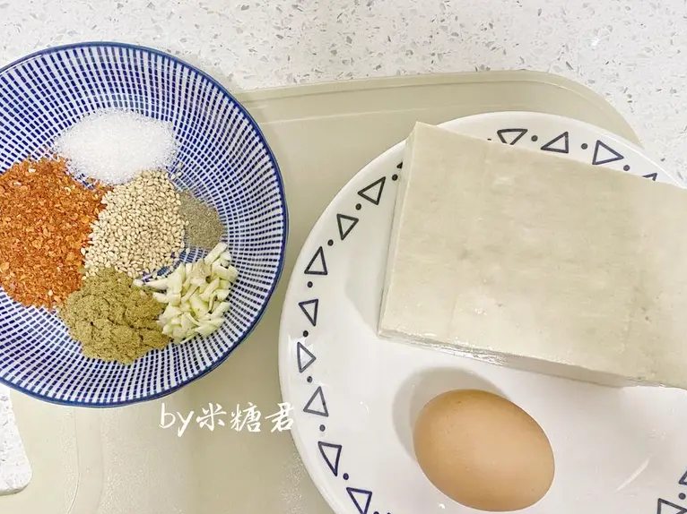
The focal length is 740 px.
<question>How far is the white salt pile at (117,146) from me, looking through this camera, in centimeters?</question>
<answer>32.1 cm</answer>
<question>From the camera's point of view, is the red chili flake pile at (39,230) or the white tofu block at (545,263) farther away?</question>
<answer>the red chili flake pile</answer>
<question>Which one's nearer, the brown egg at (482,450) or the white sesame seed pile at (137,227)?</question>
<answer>the brown egg</answer>
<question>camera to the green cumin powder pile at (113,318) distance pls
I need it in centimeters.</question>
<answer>30.1 cm</answer>
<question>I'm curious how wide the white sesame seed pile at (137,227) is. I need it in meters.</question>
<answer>0.039 m</answer>
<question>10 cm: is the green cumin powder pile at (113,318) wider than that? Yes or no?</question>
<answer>no</answer>
